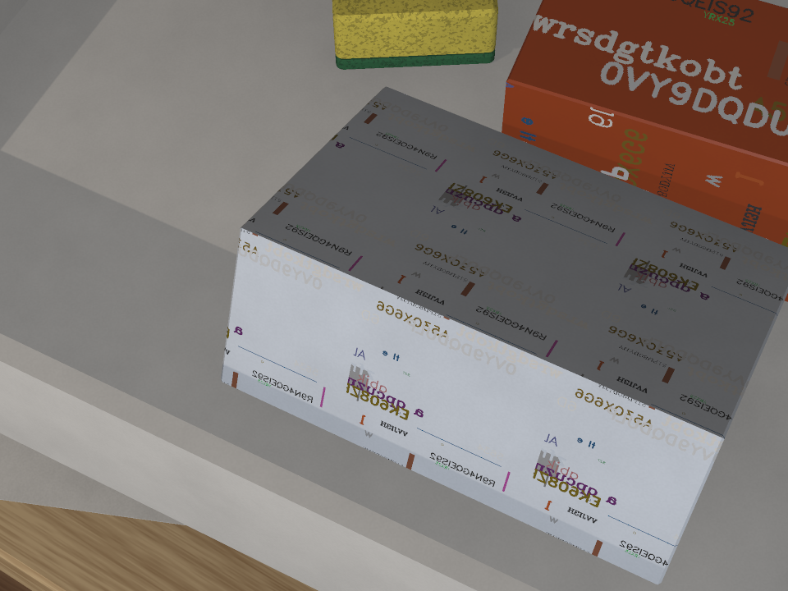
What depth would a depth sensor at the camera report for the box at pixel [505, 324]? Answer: The box at pixel [505, 324] is at a depth of 0.442 metres.
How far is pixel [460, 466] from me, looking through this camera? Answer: As far as I can tell, pixel [460, 466] is 0.470 metres from the camera.
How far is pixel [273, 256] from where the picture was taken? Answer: The picture puts pixel [273, 256] at a depth of 0.457 metres.
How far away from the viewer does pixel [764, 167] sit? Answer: The estimated depth of pixel [764, 167] from the camera is 0.495 metres.
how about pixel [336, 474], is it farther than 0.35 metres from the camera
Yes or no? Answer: yes
